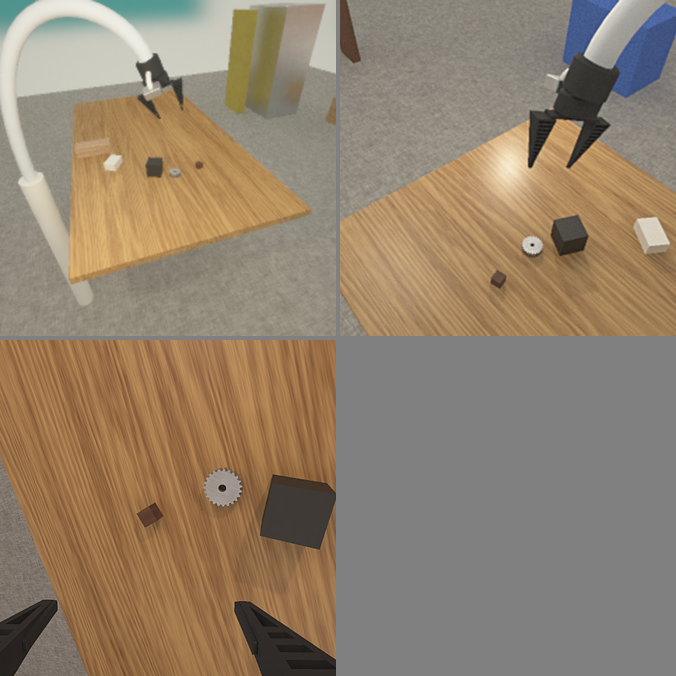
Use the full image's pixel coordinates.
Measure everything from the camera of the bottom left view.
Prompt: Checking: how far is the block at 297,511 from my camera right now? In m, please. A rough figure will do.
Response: 0.27 m.

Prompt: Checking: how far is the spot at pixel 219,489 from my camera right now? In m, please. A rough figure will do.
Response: 0.34 m.

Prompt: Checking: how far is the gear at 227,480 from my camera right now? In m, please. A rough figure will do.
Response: 0.33 m.

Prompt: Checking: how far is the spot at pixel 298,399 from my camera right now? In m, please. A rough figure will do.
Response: 0.29 m.

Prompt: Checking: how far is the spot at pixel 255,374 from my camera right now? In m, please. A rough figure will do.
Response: 0.30 m.

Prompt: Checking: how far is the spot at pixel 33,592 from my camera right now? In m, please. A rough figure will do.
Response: 1.88 m.

